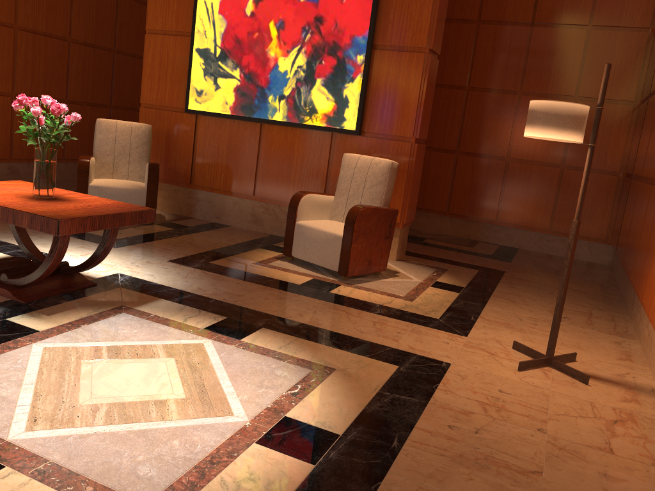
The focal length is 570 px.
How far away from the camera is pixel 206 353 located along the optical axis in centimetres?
276

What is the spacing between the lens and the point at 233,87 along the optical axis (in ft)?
19.0

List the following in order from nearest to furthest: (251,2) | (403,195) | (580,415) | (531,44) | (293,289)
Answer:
(580,415)
(293,289)
(403,195)
(251,2)
(531,44)

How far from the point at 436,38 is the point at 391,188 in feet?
5.01

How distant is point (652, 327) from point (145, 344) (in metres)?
3.02

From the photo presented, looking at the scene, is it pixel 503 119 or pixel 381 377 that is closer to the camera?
pixel 381 377

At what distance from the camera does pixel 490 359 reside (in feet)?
10.4

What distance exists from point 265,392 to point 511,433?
1.05 m

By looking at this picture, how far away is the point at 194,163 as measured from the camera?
6.17 m

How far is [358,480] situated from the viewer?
191cm

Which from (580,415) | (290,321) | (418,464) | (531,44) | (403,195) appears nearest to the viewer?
(418,464)

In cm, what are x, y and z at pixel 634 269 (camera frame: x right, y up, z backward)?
(235, -36, -434)

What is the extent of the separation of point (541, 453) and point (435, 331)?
132 centimetres

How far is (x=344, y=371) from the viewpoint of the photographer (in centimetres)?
276

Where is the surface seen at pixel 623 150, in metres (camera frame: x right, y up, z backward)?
(3.38, 0.82, -6.46)

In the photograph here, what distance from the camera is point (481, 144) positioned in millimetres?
7061

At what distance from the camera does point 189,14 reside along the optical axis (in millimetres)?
5983

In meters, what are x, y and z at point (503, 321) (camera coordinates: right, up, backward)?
(1.21, -0.68, -3.92)

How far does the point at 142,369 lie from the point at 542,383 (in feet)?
6.48

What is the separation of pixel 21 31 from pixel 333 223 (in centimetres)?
489

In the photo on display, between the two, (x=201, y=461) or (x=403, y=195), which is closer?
(x=201, y=461)

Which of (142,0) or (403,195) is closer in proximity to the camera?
(403,195)

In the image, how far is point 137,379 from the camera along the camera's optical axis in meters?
2.41
